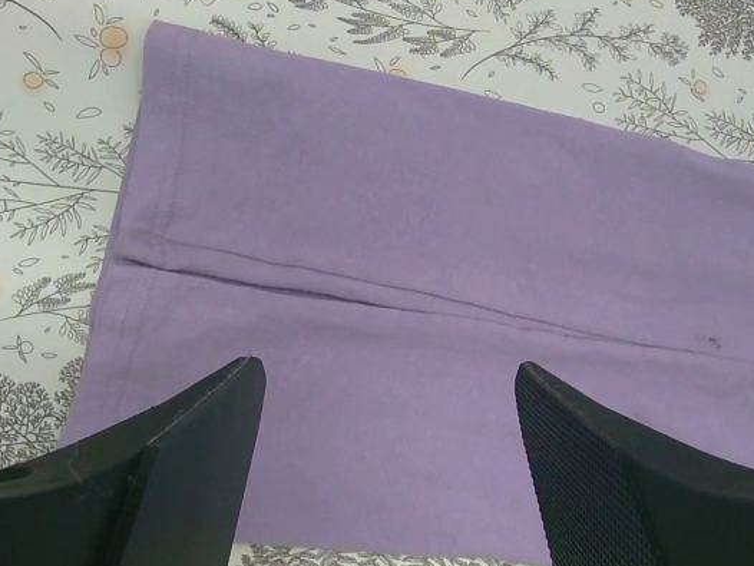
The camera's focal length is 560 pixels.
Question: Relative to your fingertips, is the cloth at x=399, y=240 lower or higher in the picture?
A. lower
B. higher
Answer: B

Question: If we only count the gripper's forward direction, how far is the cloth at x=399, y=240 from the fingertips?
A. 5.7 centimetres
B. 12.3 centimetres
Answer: B

